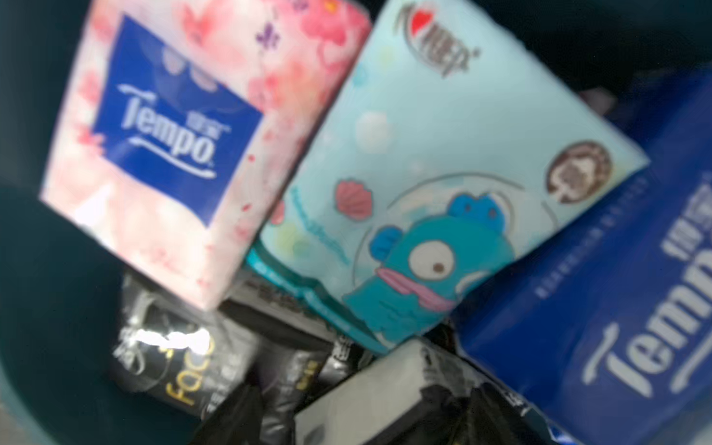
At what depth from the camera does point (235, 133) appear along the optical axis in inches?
2.56

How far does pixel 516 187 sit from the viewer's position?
6.0 centimetres

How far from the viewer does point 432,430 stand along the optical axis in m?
0.081

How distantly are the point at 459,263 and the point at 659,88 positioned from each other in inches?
2.00

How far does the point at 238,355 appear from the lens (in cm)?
9.6

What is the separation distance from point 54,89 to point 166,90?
0.029 metres

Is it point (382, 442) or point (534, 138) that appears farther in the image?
point (382, 442)

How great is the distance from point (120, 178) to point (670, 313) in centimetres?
11.5

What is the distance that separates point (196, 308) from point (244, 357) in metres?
0.019

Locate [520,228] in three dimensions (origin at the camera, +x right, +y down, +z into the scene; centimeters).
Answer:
(3.2, 0.1, 6.2)

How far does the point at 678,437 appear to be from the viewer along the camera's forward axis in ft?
0.234

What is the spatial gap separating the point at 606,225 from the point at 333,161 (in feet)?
0.175

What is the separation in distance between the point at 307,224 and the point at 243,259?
0.020 meters

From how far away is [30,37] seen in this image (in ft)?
0.215

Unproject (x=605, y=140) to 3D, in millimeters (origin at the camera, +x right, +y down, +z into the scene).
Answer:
(44, -14, 54)

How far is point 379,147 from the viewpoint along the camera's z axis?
0.061 m

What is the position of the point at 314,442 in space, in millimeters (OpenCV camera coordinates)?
(-12, 59, 96)

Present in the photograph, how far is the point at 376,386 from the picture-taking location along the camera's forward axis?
0.288 feet

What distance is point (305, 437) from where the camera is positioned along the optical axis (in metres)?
0.099

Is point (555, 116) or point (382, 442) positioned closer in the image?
point (555, 116)
